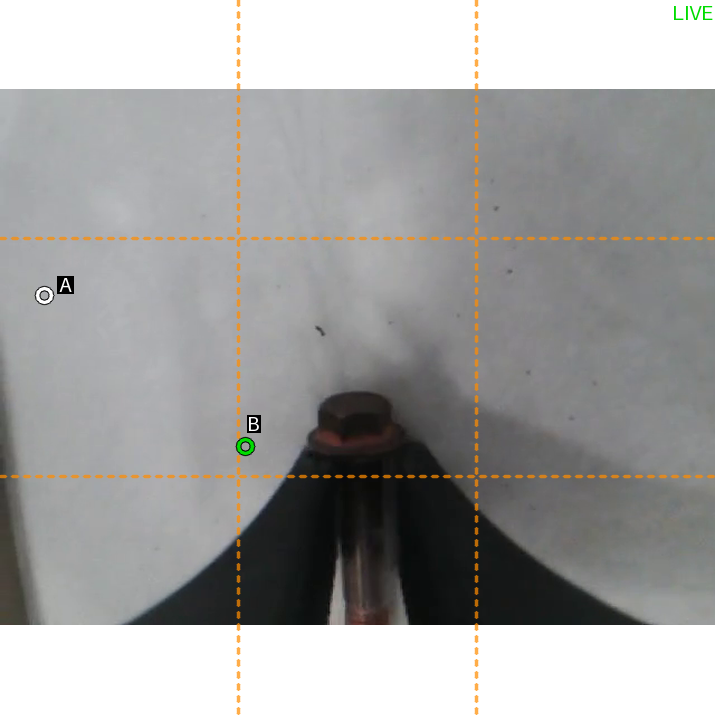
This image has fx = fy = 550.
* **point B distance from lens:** 5 inches.
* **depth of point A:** 6 inches.
